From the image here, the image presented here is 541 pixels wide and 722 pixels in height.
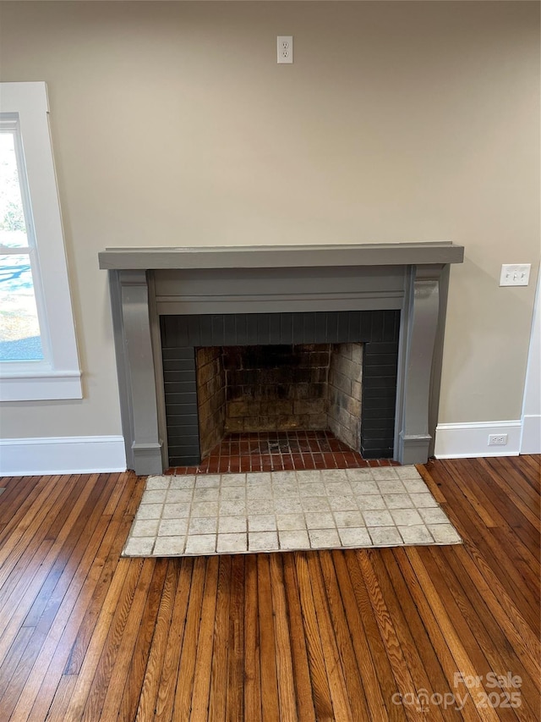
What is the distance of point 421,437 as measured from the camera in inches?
112

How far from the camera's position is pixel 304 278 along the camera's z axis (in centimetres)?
263

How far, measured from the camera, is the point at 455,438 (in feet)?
9.73

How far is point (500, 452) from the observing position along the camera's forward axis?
9.90 feet

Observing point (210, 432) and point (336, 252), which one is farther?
point (210, 432)

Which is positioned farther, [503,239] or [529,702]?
[503,239]

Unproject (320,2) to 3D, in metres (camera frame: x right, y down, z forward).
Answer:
(0.24, -1.69, 2.30)

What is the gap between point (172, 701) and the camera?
60.6 inches

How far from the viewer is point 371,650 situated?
5.60ft

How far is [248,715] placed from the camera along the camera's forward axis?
1494 millimetres

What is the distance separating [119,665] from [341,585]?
34.5 inches

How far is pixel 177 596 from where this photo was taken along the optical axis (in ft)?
6.41

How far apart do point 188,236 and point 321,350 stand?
3.95 ft

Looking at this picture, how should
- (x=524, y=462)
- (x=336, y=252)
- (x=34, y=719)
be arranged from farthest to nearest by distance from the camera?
(x=524, y=462), (x=336, y=252), (x=34, y=719)

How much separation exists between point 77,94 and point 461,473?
2.84 meters

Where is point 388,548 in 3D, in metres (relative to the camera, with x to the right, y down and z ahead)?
(0.53, 0.84, 2.20)

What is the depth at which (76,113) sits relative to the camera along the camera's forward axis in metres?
2.38

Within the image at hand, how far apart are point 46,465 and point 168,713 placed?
5.76 ft

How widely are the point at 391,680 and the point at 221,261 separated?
1873 millimetres

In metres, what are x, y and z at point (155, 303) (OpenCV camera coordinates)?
(-0.62, -0.31, 2.63)

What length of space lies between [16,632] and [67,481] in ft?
3.51

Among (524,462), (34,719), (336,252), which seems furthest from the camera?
(524,462)

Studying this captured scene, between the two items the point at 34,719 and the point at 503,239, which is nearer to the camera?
the point at 34,719
